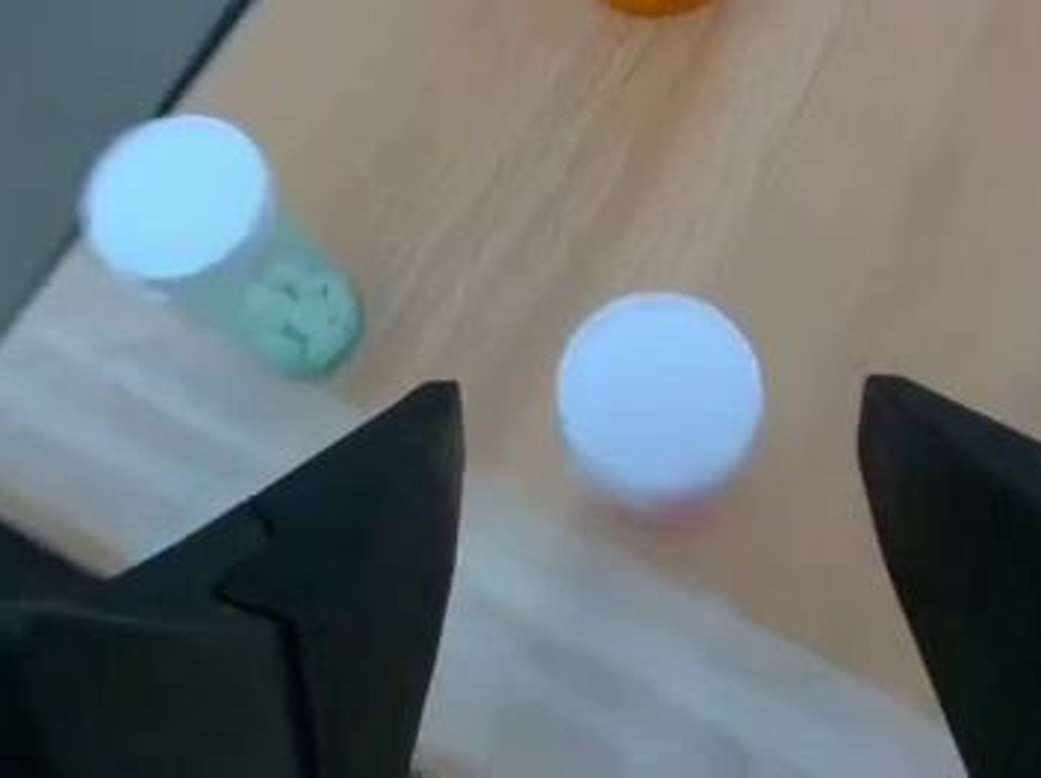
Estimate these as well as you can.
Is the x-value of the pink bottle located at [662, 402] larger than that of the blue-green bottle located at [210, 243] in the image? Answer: yes
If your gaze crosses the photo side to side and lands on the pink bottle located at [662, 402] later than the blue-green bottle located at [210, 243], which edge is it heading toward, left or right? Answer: right
